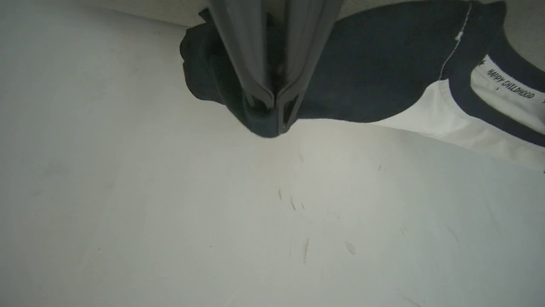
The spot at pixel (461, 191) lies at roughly 350 millimetres from the camera.
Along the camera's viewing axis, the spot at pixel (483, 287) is 267 millimetres out.
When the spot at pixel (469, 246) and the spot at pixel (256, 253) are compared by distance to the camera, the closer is the spot at pixel (256, 253).
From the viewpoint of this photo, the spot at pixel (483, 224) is 324 millimetres away.
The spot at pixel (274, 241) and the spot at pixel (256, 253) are 23 millimetres apart.
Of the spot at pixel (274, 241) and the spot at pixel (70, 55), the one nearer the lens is the spot at pixel (274, 241).
